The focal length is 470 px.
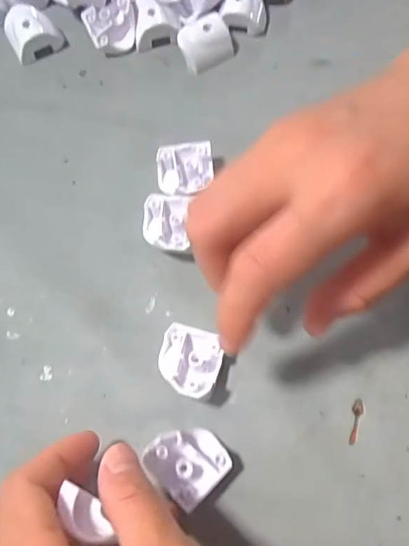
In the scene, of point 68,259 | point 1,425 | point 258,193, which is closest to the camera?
point 258,193

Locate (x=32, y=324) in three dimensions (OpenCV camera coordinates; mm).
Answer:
(-90, 27, 245)

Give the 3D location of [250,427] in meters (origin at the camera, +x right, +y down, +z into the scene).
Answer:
(0.022, 0.075, 0.221)

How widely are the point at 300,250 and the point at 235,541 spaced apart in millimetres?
139

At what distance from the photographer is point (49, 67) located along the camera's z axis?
1.002 ft

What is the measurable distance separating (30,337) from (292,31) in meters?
0.251

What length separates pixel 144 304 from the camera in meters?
0.248

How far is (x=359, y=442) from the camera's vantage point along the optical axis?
0.712ft

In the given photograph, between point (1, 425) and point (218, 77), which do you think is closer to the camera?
point (1, 425)

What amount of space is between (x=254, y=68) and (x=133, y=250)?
0.144 meters

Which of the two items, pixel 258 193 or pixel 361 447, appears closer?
pixel 258 193

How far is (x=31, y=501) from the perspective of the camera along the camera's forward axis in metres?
0.160

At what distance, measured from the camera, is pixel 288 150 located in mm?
162

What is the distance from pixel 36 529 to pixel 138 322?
0.368 ft

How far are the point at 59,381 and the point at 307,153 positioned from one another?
0.161 meters

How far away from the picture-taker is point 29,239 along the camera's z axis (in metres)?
0.261

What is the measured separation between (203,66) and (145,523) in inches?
10.15

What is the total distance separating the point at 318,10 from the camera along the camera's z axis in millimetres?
323

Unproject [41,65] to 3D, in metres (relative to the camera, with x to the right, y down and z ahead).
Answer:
(-0.102, -0.129, 0.306)

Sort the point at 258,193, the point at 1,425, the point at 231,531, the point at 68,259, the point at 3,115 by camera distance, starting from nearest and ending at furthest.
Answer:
the point at 258,193 < the point at 231,531 < the point at 1,425 < the point at 68,259 < the point at 3,115

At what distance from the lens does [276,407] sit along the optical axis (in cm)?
22.3

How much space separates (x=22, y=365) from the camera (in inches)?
9.36

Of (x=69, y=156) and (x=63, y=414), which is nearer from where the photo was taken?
(x=63, y=414)
